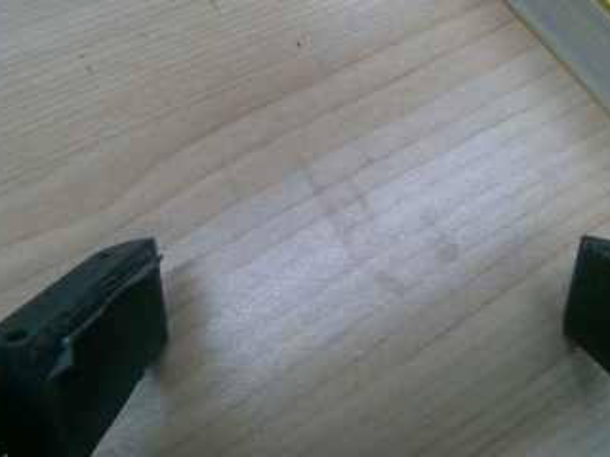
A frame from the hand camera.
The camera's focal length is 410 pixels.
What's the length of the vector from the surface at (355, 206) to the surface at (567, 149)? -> 6.0 cm
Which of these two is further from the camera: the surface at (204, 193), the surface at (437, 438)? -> The surface at (204, 193)
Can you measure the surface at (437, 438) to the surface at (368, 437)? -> 1.5 cm
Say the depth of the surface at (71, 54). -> 12.5 cm
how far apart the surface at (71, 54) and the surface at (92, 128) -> 2.8 cm
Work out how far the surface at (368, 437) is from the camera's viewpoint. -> 8.9 cm
